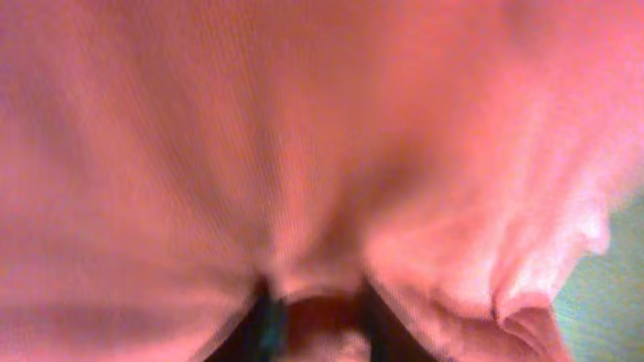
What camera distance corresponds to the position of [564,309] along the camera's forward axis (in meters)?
0.24

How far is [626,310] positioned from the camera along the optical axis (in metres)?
0.25

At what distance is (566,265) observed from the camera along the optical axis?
0.767 feet

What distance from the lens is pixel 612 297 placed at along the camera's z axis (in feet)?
0.81

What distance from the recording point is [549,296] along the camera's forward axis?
0.24m

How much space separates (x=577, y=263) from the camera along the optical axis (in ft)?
0.77

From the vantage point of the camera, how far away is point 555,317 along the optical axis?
0.24m
